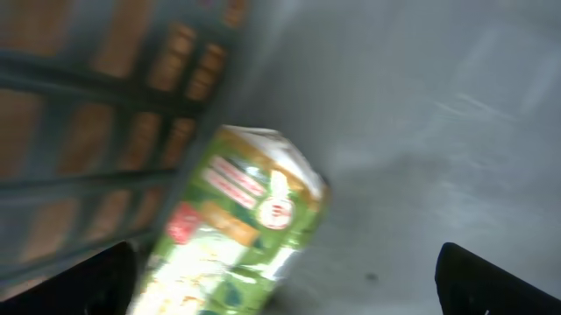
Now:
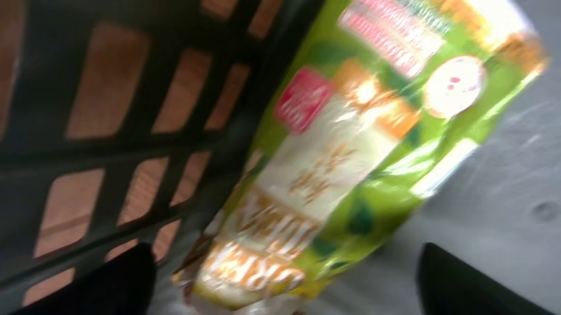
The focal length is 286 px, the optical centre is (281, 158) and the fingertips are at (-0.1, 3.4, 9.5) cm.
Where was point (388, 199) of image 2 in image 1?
[249, 282]
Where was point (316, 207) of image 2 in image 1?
[199, 290]
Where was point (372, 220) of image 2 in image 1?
[240, 298]
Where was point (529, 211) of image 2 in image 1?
[362, 280]
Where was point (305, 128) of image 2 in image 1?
[185, 240]
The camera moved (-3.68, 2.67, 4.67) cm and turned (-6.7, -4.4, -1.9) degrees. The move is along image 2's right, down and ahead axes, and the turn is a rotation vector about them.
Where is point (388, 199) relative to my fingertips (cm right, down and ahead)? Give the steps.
In image 1: (249, 282)
Lens distortion: small
Corrected for the turn = (249, 282) rotated by (6.7, 4.4, 1.9) degrees = (269, 243)
Parallax in x = 269 - 388 = -119 px
Pixels from centre = 269 - 281 = -12 px
Depth = (focal length · move right - pixels from centre · move ahead) / parallax = (286 · (-3.68) - (-12) · 4.67) / (-119) = (-1052.48 - (-56.04)) / (-119) = -996.44 / (-119) = 8.4 cm
Right of the camera = (x - centre x) · depth / focal length = (388 - 281) · 8.4 / 286 = 3.1 cm
Down from the camera = (y - centre y) · depth / focal length = (199 - 158) · 8.4 / 286 = 1.2 cm
From the fingertips = (right, down, depth) - fingertips = (3.1, 1.2, 8.4) - (-0.1, 3.4, 9.5) = (3.2, -2.2, -1.1) cm
Between the fingers? no
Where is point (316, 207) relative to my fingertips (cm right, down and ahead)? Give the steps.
In image 1: (199, 290)
Lens distortion: small
Corrected for the turn = (199, 290) rotated by (6.7, 4.4, 1.9) degrees = (222, 247)
Parallax in x = 222 - 316 = -94 px
Pixels from centre = 222 - 281 = -59 px
Depth = (focal length · move right - pixels from centre · move ahead) / parallax = (286 · (-3.68) - (-59) · 4.67) / (-94) = (-1052.48 - (-275.53)) / (-94) = -776.95 / (-94) = 8.3 cm
Right of the camera = (x - centre x) · depth / focal length = (316 - 281) · 8.3 / 286 = 1.0 cm
Down from the camera = (y - centre y) · depth / focal length = (207 - 158) · 8.3 / 286 = 1.4 cm
From the fingertips = (right, down, depth) - fingertips = (1.0, 1.4, 8.3) - (-0.1, 3.4, 9.5) = (1.1, -2.0, -1.2) cm
Between the fingers? no
